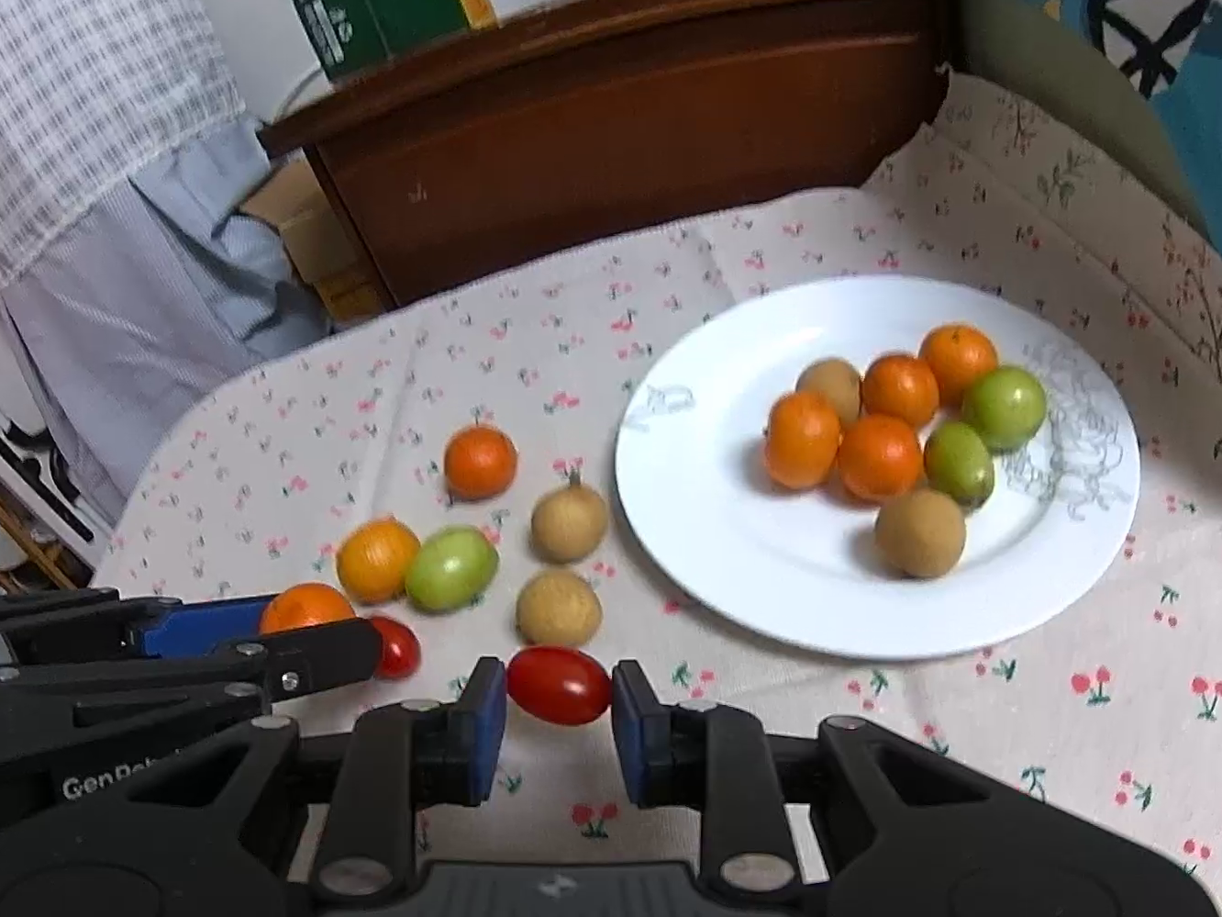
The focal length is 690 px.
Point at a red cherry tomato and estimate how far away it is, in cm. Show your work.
Position in the image: (561, 686)
Edges: (558, 647), (558, 724)
Span in the image = 724 − 647 = 77 px
Physical span ≈ 1.7 cm
Depth = focal length × physical span ÷ span in the image = 690 × 1.7 ÷ 77 = 15.2 cm
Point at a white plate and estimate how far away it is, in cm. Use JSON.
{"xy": [791, 565], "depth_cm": 21.2}
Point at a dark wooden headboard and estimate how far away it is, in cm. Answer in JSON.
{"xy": [704, 89], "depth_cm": 36.7}
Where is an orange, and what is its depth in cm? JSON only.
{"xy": [801, 438], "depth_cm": 21.9}
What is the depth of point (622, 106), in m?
0.384
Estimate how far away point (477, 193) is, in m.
0.446
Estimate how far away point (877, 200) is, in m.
0.365
